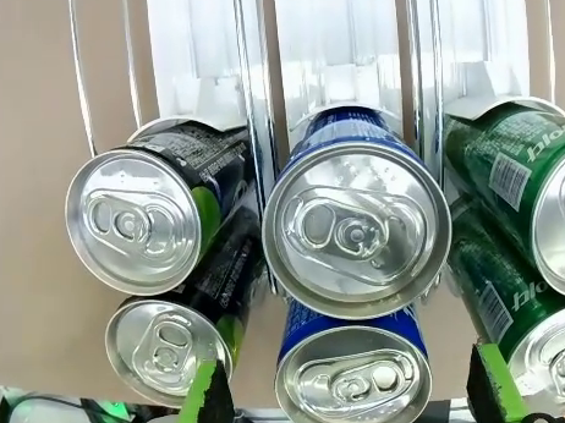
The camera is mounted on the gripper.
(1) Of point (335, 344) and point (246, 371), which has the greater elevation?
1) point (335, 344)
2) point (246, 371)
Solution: 1
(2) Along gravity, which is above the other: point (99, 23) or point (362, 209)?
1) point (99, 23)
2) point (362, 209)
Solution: 2
